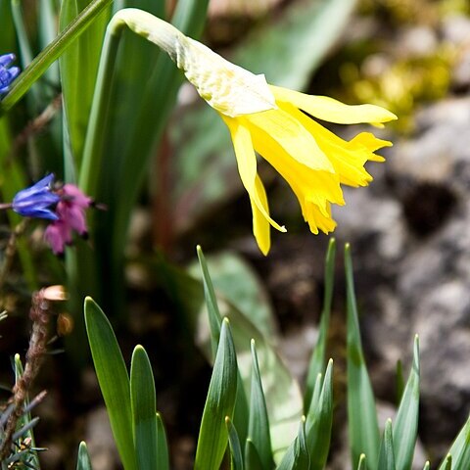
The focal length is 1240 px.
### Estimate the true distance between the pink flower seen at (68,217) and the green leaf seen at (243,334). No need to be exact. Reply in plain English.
It's about 7 cm.

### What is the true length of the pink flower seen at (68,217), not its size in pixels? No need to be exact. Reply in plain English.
2 cm.

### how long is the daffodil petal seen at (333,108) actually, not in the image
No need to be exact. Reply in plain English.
Estimated 3 cm.

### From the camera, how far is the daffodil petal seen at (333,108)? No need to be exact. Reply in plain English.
The daffodil petal seen at (333,108) sits about 29 cm away.

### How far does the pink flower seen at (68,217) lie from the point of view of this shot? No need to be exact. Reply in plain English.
The pink flower seen at (68,217) sits about 34 cm away.

